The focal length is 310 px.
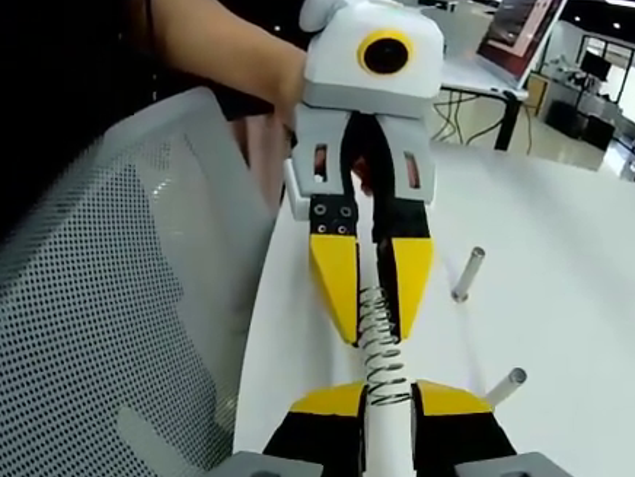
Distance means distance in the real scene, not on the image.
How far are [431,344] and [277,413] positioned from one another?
0.438ft

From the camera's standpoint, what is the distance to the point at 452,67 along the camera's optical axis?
51.9 cm

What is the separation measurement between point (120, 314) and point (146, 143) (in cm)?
12.7

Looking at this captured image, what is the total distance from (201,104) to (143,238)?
5.58 inches

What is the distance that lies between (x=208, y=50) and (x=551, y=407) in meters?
0.424

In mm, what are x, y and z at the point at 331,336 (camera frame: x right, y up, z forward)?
(9, -78, 239)

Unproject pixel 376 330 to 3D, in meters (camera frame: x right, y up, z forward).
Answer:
(0.025, -0.039, 0.127)

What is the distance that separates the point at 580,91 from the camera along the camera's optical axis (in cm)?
304.4

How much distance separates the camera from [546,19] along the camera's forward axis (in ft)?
1.014

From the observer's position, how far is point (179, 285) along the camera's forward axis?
220mm

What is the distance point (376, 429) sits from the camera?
0.584 feet

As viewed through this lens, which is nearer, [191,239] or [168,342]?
[168,342]

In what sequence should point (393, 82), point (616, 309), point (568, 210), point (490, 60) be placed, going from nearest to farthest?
point (393, 82), point (616, 309), point (568, 210), point (490, 60)

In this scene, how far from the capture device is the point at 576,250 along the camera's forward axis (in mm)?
315

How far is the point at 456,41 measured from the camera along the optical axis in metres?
3.873

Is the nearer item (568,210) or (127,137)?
(127,137)

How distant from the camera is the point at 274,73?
215 millimetres

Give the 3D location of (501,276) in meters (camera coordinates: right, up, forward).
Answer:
(0.194, -0.040, 0.284)

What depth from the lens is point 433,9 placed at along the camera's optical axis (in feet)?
12.390

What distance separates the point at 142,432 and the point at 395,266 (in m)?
0.189

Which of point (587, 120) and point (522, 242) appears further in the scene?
point (587, 120)

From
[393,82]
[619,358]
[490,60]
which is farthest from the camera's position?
[490,60]

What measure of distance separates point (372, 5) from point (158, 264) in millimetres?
211
